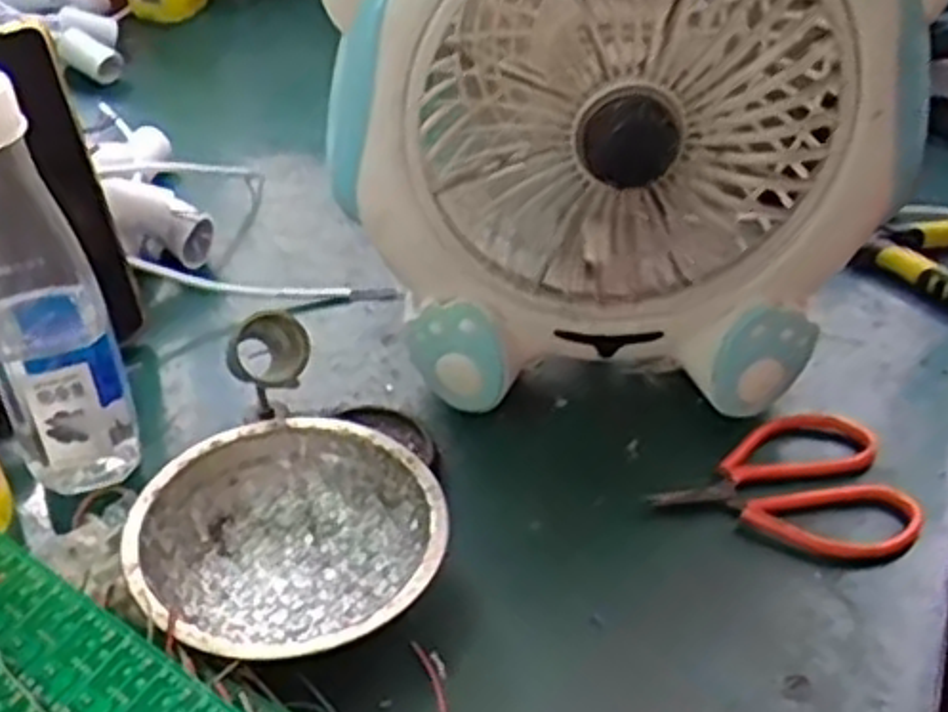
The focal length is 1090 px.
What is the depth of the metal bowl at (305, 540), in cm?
45.1
